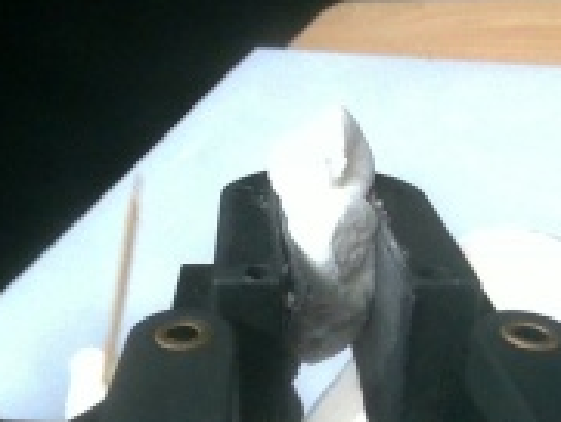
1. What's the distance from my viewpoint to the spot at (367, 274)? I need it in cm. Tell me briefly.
In camera coordinates, the spot at (367, 274) has a depth of 9.2 centimeters.
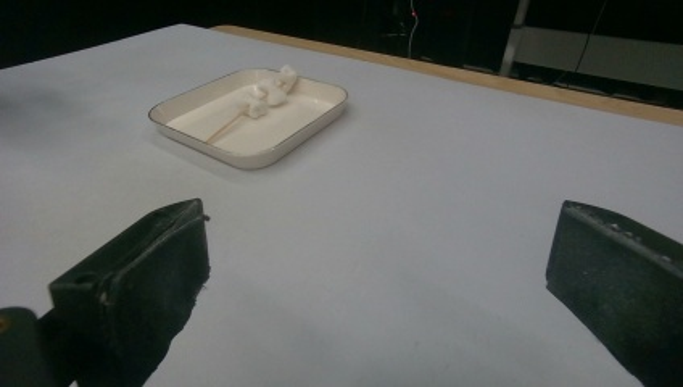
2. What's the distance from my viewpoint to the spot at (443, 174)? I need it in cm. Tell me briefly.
In camera coordinates, the spot at (443, 174) has a depth of 27.4 centimeters.
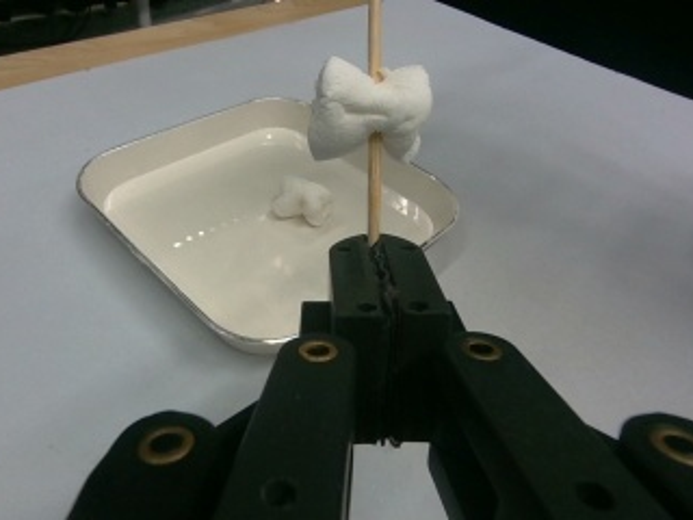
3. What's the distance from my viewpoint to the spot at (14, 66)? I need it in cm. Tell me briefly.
In camera coordinates, the spot at (14, 66) has a depth of 35.0 centimeters.
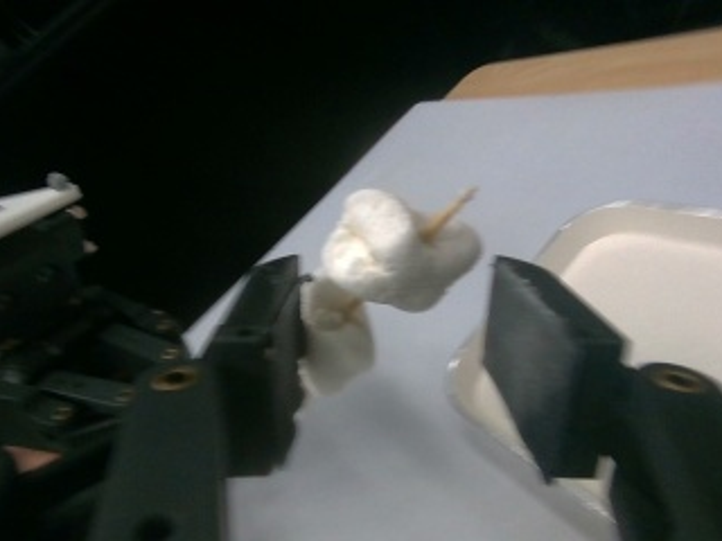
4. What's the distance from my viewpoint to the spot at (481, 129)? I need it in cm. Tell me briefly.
In camera coordinates, the spot at (481, 129) has a depth of 46.1 centimeters.
